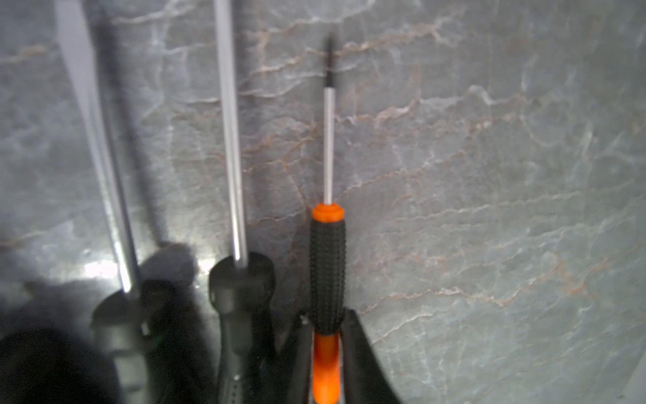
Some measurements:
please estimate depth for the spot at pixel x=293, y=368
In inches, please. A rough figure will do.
roughly 3 inches
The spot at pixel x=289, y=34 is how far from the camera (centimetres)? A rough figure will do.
roughly 7 centimetres
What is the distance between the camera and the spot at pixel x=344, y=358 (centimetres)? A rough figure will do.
roughly 7 centimetres
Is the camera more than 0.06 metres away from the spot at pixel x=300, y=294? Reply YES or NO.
YES
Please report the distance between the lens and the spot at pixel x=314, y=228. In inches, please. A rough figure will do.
roughly 3 inches
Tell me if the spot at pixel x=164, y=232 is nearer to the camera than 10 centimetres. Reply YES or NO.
YES
